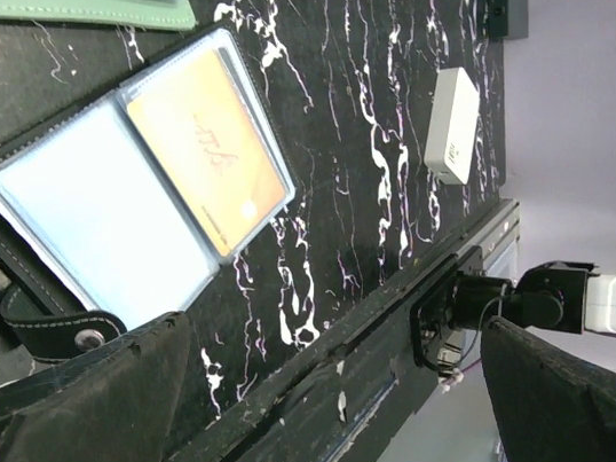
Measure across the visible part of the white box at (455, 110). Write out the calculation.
Physical size ≈ 11.5 cm
Endpoints: (444, 183), (463, 68)
Size in the image = √((463 - 444)² + (183 - 68)²) = 117 px
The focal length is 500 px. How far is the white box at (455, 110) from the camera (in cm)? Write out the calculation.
Depth = focal length × physical size / size in the image = 500 × 11.5 / 117 = 49.1 cm
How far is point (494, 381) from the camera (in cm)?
13.6
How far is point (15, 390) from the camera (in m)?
0.087
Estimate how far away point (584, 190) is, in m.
0.717
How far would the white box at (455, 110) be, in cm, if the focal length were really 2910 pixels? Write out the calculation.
Depth = focal length × physical size / size in the image = 2910 × 11.5 / 117 = 286.0 cm
